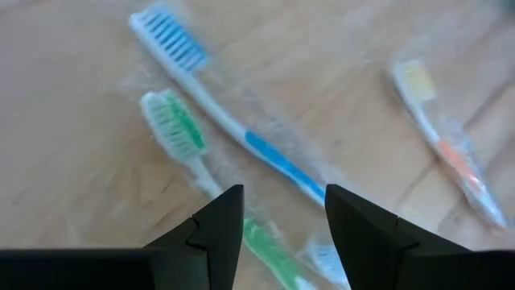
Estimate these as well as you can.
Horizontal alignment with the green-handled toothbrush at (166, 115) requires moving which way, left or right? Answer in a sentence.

With respect to the fingers, the green-handled toothbrush at (166, 115) is located on the left.

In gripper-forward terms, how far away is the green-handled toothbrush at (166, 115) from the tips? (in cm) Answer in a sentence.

To be level with the green-handled toothbrush at (166, 115), the gripper must still advance 1.5 centimetres.

